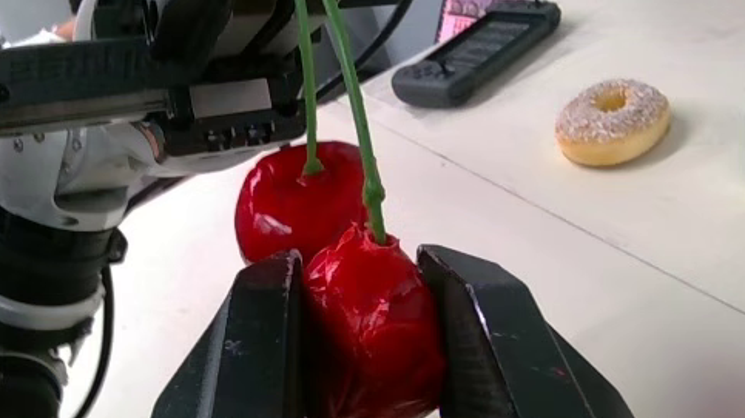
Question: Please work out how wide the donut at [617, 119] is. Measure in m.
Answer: 0.080 m

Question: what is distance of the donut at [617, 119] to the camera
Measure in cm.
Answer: 43.4 cm

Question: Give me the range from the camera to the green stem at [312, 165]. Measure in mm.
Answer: 115 mm

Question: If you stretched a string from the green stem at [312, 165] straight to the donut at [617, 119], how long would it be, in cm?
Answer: 39.4 cm

